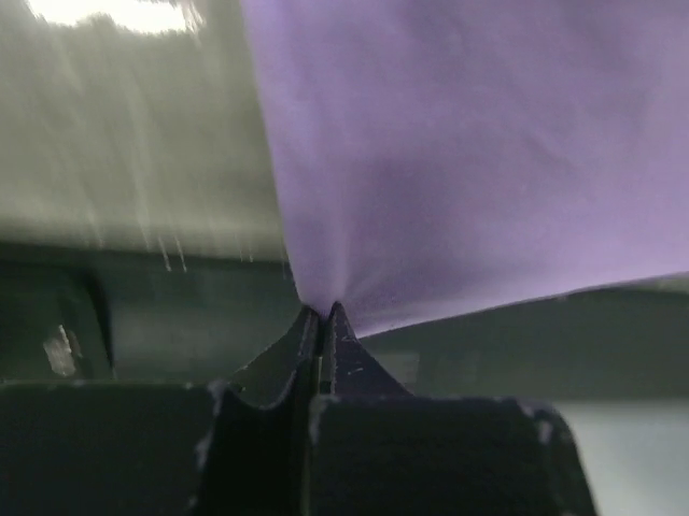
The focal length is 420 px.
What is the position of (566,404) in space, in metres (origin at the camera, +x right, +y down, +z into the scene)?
(0.150, 0.096, 0.279)

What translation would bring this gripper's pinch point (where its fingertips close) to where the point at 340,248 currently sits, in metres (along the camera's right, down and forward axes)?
(0.005, -0.022, 0.015)

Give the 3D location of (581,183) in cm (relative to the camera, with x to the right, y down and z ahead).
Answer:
(9.1, -3.0, 16.0)

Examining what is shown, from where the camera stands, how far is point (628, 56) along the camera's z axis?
0.133 meters

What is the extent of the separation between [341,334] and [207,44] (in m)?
0.093

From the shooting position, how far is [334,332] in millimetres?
110

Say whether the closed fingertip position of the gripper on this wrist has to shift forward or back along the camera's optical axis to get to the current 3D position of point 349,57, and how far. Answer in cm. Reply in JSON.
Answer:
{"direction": "back", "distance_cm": 2.2}

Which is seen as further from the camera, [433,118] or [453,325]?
[453,325]

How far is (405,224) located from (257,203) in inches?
2.26

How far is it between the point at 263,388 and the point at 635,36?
0.150 metres

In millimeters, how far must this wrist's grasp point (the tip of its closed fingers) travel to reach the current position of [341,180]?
47

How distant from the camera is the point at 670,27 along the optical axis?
5.03 inches

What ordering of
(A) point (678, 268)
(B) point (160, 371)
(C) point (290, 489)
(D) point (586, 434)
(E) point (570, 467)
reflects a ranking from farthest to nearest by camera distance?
1. (D) point (586, 434)
2. (B) point (160, 371)
3. (A) point (678, 268)
4. (C) point (290, 489)
5. (E) point (570, 467)

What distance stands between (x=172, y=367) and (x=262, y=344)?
5.0 centimetres

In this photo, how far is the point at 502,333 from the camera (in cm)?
22.1

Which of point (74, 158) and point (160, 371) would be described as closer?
point (74, 158)

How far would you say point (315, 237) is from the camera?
16.1cm

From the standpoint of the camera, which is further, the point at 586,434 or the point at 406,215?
the point at 586,434

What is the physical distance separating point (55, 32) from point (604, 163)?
0.185 metres

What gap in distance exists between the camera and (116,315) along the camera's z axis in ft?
0.620

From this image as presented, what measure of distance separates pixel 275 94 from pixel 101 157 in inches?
2.53

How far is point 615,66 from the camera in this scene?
0.135 m

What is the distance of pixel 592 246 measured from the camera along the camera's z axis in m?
0.175

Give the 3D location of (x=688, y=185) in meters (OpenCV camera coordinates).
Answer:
(0.135, -0.030, 0.163)

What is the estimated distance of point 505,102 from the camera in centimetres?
14.0

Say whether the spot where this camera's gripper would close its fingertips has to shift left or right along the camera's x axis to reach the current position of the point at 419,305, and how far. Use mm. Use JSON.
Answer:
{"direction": "right", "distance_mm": 39}

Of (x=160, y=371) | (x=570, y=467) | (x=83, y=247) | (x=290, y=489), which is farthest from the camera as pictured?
(x=160, y=371)
